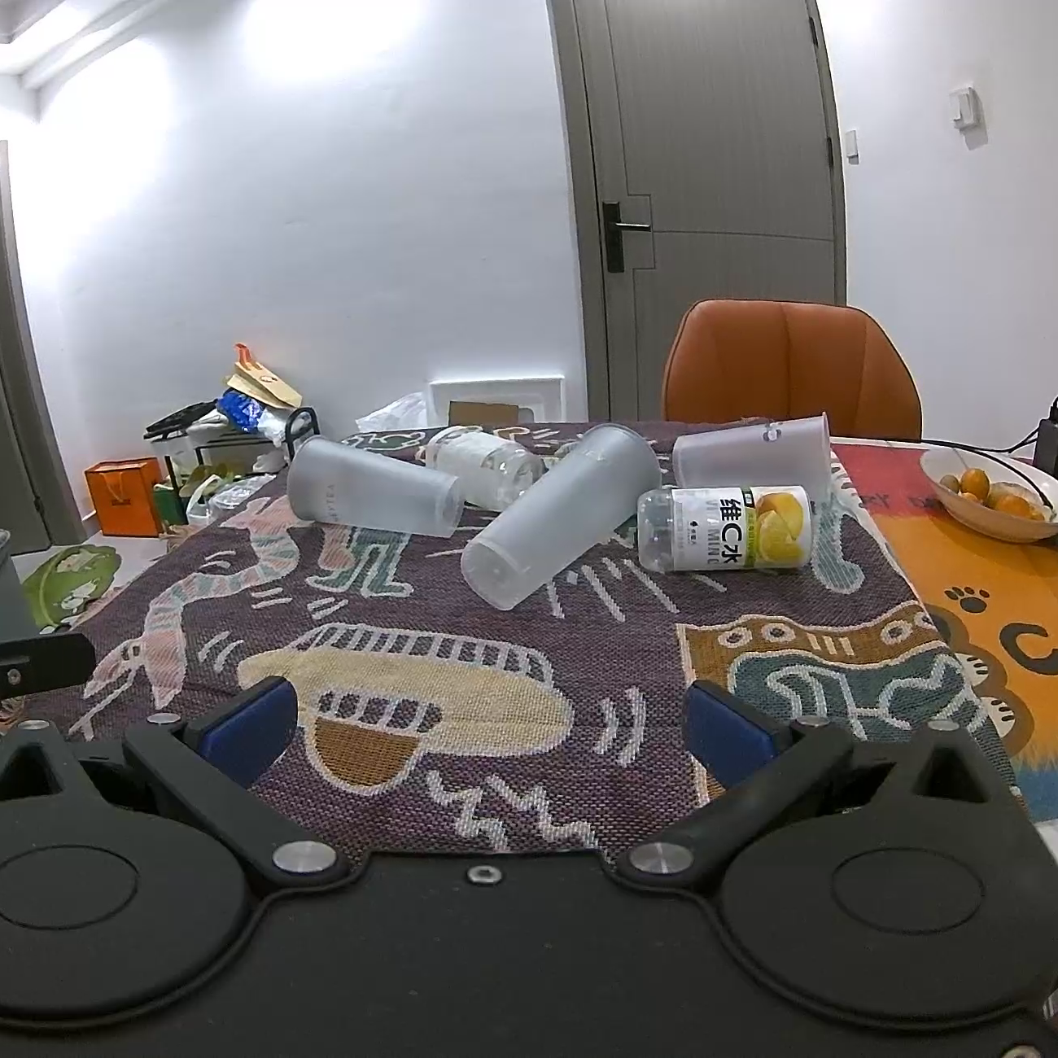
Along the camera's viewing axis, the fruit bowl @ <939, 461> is 0.533 m out.
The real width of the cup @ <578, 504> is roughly 0.065 m.
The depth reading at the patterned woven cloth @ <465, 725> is 0.328 m.
